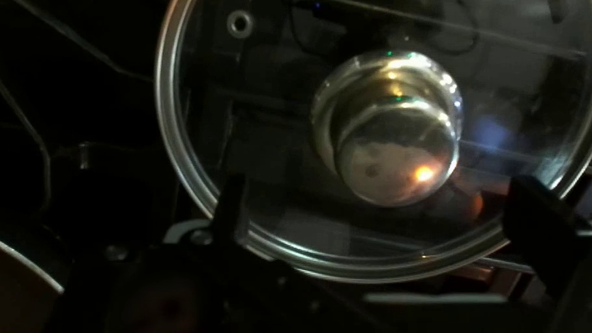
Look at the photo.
Input: Could you estimate how far the surface at (428,257) is from the camera?
Output: 9.8 inches
Input: Find the depth of the metal knob near (393,143).
Output: 6.7 inches
Input: How much further away from here is the surface at (498,282) than the surface at (300,176)?
Output: 2.0 inches
